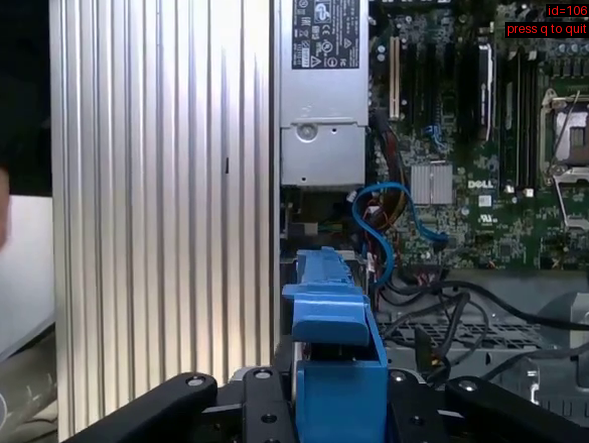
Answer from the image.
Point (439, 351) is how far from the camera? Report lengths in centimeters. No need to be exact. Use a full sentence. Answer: The distance between the camera and point (439, 351) comes out to 25 centimetres.
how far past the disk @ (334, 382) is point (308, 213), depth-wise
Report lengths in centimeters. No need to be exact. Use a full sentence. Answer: The extra depth of point (308, 213) over the disk @ (334, 382) is 33 centimetres.
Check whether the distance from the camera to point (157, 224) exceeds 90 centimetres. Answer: No.
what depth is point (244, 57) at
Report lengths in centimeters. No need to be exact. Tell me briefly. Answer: The camera is separated from point (244, 57) by 46 centimetres.
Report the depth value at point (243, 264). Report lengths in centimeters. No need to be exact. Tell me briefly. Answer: The camera is separated from point (243, 264) by 47 centimetres.
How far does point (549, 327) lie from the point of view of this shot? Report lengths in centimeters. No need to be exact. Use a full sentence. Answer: From the look of it, point (549, 327) is 37 centimetres from the camera.
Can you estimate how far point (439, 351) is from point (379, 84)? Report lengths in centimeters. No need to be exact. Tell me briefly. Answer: Straight-line distance, point (379, 84) to point (439, 351): 29 centimetres.
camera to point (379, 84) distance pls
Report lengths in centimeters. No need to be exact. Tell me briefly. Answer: The camera depth at point (379, 84) is 43 centimetres.
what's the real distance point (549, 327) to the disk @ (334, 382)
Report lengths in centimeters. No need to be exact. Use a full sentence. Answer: The distance of point (549, 327) from the disk @ (334, 382) is about 36 centimetres.
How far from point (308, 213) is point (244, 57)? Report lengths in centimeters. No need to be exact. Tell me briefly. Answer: Point (244, 57) and point (308, 213) are 20 centimetres apart.
